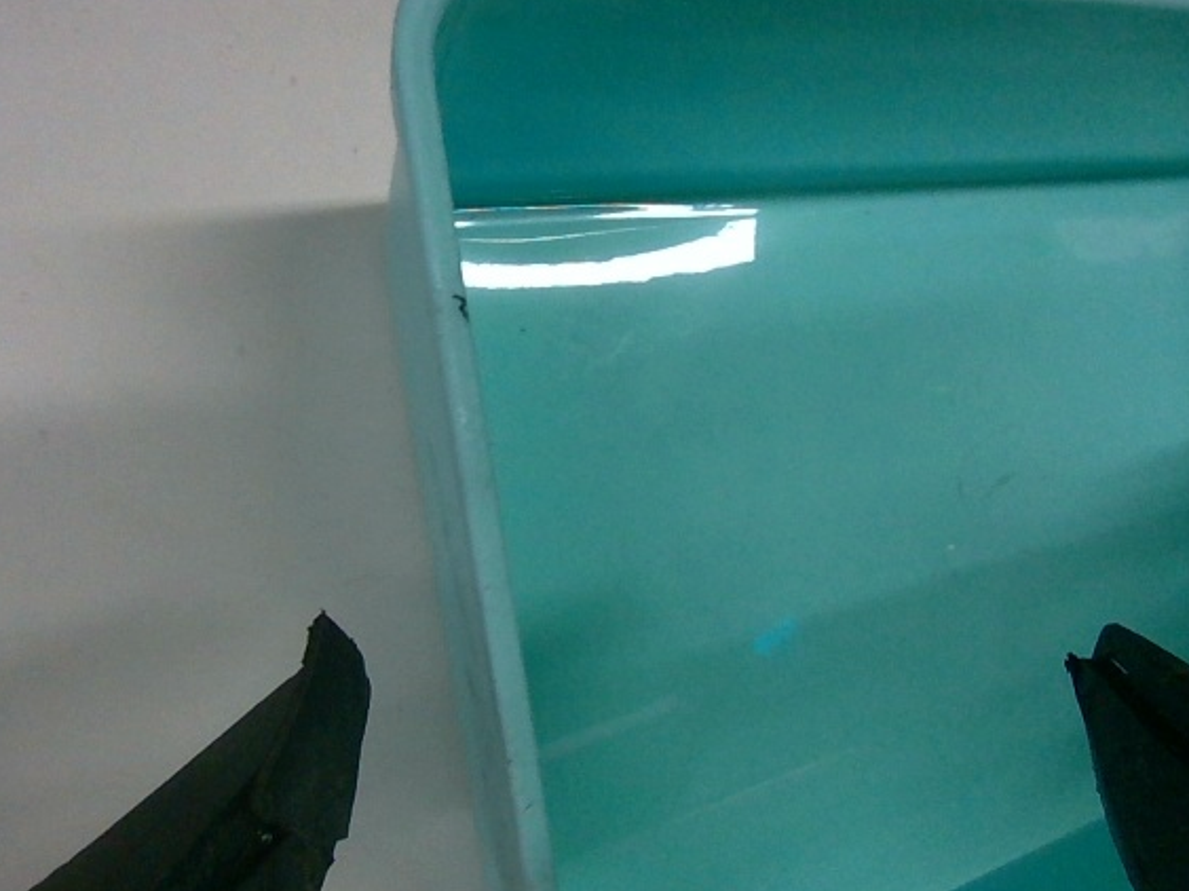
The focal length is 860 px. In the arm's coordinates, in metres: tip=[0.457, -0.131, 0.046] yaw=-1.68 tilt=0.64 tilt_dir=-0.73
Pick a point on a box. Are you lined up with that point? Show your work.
Box: pixel (854, 298)
Where the gripper would land if lowered straight down: (512, 569)
Offset right in the image ≈ 0.092 m
Offset up in the image ≈ 0.065 m
Image right, in the arm's axes = (cos(yaw), sin(yaw)) = (cos(-1.68), sin(-1.68)) = (-0.109, -0.994)
Image up, in the arm's axes = (-sin(yaw), cos(yaw)) = (0.994, -0.109)
Move = offset right × image right + offset up × image up = 0.092 × (-0.109, -0.994) + 0.065 × (0.994, -0.109) = (0.055, -0.099) m
New position = tip + move = (0.457, -0.131) + (0.055, -0.099) = (0.512, -0.230) m
Distance to move = √(0.055² + (-0.099)²) = 0.113 m
Lined up (within 0.02 m)? 0.113 ≥ 0.02, so no
